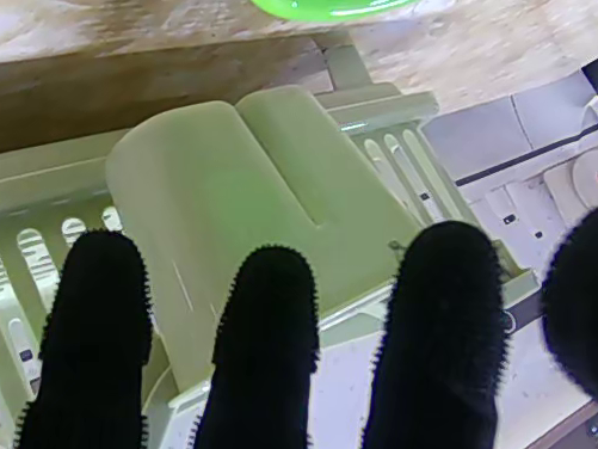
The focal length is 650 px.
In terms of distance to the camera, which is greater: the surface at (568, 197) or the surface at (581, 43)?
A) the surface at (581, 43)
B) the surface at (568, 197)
B) the surface at (568, 197)
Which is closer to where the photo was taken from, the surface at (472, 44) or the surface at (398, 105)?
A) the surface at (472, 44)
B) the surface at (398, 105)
B) the surface at (398, 105)
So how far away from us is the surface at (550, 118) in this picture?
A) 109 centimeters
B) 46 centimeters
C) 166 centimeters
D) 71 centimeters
A) 109 centimeters
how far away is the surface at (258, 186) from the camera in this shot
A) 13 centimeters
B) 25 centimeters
B) 25 centimeters
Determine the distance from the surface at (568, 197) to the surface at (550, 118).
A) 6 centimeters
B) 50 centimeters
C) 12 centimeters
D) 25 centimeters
C) 12 centimeters
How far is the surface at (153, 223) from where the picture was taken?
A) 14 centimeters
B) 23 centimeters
B) 23 centimeters
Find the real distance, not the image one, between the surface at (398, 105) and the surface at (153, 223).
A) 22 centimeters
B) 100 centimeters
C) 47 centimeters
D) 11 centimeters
A) 22 centimeters
